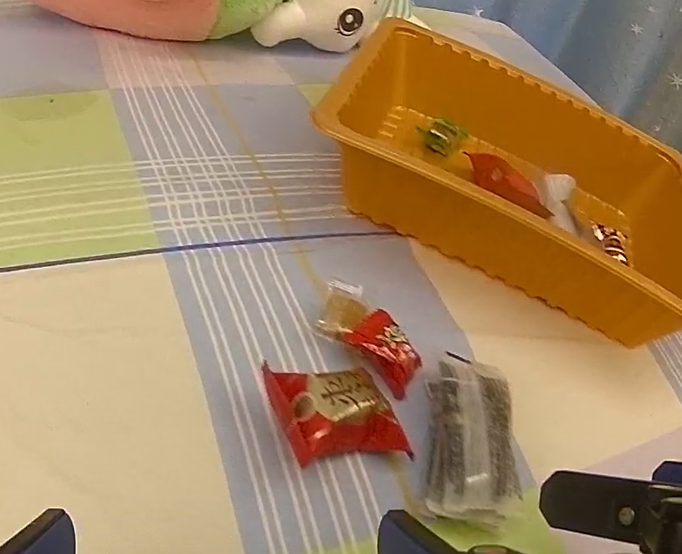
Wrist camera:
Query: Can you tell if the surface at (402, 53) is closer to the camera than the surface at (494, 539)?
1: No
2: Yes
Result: 1
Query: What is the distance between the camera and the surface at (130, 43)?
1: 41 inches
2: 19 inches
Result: 2
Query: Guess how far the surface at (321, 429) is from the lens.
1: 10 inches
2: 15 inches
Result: 1
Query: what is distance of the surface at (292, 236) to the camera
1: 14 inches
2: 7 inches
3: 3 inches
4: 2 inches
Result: 1
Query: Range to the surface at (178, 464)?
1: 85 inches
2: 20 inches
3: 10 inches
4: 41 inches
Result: 3
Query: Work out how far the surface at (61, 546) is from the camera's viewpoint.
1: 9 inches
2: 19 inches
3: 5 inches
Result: 3
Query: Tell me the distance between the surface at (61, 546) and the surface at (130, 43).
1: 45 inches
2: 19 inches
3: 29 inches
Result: 2
